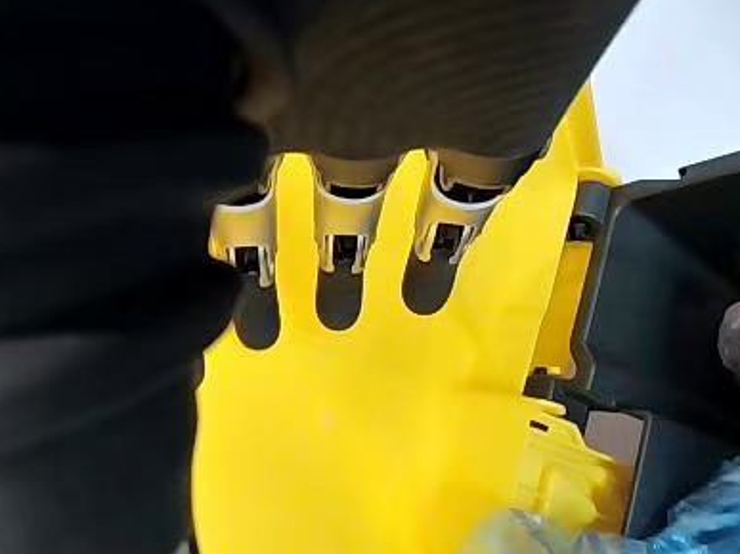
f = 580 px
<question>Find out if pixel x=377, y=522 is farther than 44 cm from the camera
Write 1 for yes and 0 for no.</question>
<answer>0</answer>
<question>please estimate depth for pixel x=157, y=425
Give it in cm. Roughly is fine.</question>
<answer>About 6 cm from the camera.</answer>
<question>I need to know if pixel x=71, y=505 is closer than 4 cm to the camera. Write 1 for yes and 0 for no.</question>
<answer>0</answer>
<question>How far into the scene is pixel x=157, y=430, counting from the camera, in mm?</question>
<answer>58 mm, roughly.</answer>
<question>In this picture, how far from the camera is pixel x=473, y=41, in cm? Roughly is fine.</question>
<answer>Around 7 cm.</answer>
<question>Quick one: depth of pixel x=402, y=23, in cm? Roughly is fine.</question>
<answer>Its depth is about 7 cm.</answer>
